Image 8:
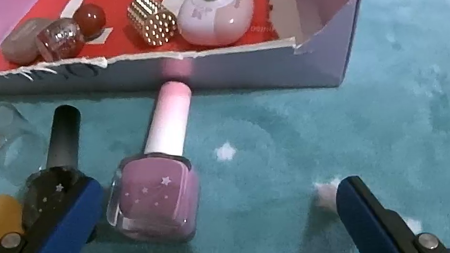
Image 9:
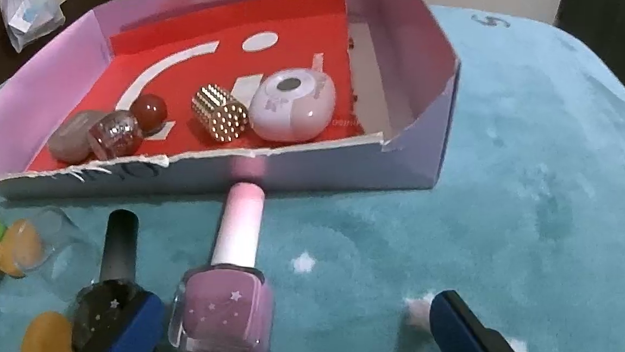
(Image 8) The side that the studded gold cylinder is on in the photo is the left.
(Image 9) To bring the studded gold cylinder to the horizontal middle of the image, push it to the right.
